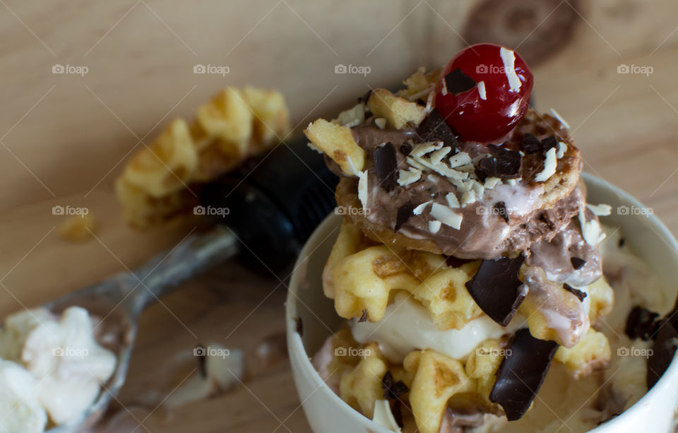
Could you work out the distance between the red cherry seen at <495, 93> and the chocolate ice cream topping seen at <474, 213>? 0.028 m
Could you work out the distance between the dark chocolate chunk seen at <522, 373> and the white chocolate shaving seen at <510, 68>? 0.069 m
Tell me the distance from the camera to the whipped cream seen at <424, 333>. 0.214 m
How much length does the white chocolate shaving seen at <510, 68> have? 0.010 m
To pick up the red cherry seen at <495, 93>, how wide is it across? 0.021 m
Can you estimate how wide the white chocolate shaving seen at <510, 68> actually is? 0.003 m
